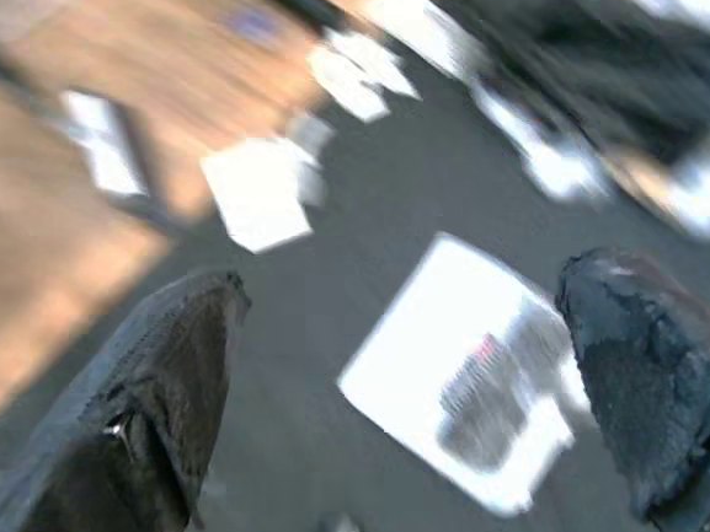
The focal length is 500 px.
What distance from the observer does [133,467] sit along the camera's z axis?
64 mm

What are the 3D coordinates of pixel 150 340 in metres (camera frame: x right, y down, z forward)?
(-0.029, 0.011, 0.071)

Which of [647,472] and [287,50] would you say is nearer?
[647,472]

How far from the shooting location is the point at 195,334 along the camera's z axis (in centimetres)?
7.9

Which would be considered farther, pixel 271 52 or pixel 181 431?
pixel 271 52

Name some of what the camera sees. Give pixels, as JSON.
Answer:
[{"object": "packet", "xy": [466, 379]}]

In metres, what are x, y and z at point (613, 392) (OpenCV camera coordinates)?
(0.044, 0.021, 0.086)

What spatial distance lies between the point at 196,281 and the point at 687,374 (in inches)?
3.06

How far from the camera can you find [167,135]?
3.021 feet

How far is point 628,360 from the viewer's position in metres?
0.081

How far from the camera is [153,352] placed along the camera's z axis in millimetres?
69

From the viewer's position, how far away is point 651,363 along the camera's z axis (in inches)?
2.94

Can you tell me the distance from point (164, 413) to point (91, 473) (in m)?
0.011

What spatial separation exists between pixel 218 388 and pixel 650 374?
6.9 centimetres

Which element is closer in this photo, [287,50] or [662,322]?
[662,322]

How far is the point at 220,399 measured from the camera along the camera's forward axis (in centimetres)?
9.0

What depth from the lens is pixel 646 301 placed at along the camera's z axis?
7.6 cm

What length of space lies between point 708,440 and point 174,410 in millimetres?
73
